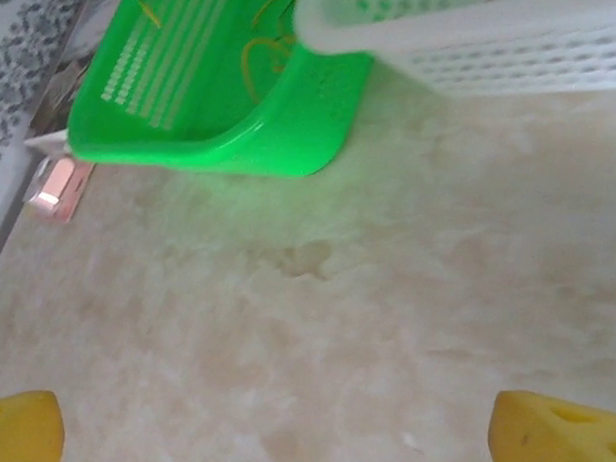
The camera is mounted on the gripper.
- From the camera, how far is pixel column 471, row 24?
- 0.19 m
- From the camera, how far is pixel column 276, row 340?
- 0.32 m
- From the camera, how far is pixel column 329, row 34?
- 0.24 m
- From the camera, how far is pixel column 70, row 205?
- 0.56 m
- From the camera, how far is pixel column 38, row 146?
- 0.63 m
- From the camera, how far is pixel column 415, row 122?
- 0.32 m
